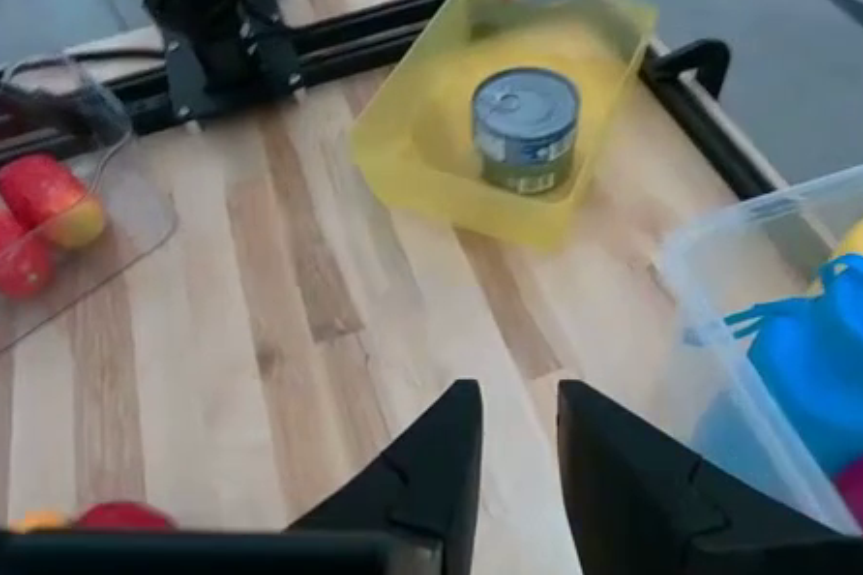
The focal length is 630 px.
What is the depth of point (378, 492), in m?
0.066
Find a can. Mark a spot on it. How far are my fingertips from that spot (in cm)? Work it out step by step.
Where the fingertips would meet: pixel (522, 405), depth ≈ 10.9 cm
Can: pixel (525, 101), depth ≈ 50.3 cm
Ahead = object depth - fingertip depth = 50.3 - 10.9 = 39.4 cm
Right of the fingertips ≈ 4.1 cm
Down from the fingertips ≈ -17.5 cm
Straight-line distance = √(ahead² + right² + down²) = √(39.4² + 4.1² + (-17.5)²) = 43.3 cm
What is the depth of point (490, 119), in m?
0.494
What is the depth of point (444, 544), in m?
0.062
